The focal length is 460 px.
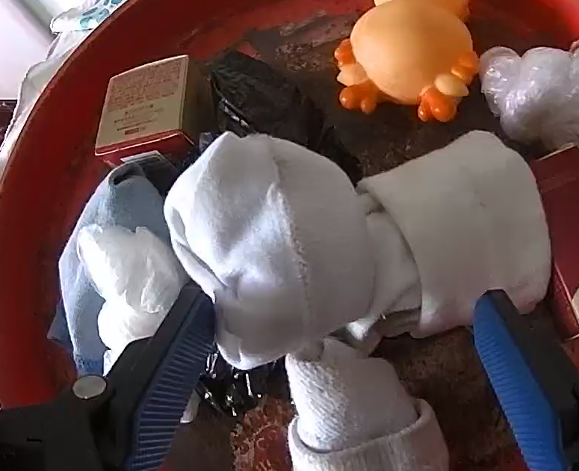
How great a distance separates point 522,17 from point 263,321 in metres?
0.187

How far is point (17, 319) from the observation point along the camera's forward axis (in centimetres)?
20.5

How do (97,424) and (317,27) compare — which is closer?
(97,424)

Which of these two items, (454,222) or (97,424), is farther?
(454,222)

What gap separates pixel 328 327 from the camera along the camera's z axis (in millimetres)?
117

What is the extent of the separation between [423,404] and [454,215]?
5.9cm

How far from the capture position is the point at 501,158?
133mm

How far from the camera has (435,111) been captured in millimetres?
161

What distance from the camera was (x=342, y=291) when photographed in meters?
0.115

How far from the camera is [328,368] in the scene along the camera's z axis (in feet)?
0.414

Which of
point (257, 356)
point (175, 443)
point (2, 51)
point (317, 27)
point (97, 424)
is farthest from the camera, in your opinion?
point (2, 51)

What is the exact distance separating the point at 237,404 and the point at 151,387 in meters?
0.069

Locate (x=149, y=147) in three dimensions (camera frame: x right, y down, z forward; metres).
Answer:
(-0.058, -0.034, 0.179)

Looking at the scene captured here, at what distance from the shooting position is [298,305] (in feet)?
0.363

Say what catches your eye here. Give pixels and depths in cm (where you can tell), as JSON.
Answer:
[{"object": "orange rubber animal toy", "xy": [415, 46], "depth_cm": 15.9}, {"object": "crumpled clear plastic bag", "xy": [571, 101]}]

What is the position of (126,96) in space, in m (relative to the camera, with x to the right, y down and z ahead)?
(-0.074, -0.059, 0.189)

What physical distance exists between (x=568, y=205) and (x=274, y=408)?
13.1 centimetres

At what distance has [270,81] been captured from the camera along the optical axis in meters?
0.183
